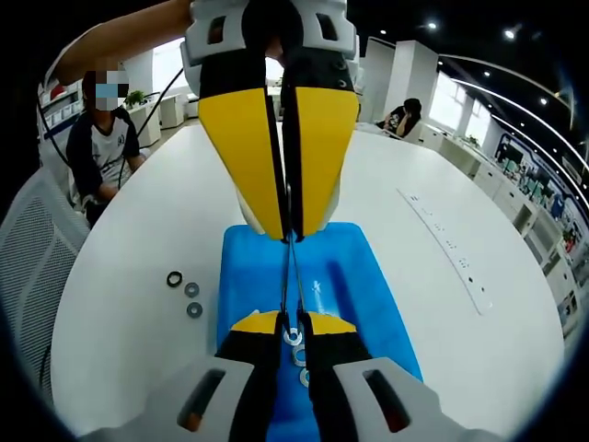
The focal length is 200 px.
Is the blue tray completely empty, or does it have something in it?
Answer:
It has something in it
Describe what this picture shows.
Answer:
Yellow-tipped grippers hold thin tools over a blue tray with small metal rings on a white table, with people sitting in the office-like room behind.
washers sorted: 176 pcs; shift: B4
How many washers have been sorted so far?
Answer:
176 pcs
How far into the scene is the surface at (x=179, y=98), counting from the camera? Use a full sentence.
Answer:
The distance between the lens and the surface at (x=179, y=98) is 287.9 cm.
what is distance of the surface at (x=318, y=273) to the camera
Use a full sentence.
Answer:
The camera is separated from the surface at (x=318, y=273) by 19.4 cm.
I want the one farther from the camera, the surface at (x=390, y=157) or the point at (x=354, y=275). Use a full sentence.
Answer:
Of the surface at (x=390, y=157) and the point at (x=354, y=275), the more distant from the viewpoint is the surface at (x=390, y=157).
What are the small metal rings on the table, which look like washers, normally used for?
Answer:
Spreading the load under bolts or nuts
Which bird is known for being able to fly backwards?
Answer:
The hummingbird
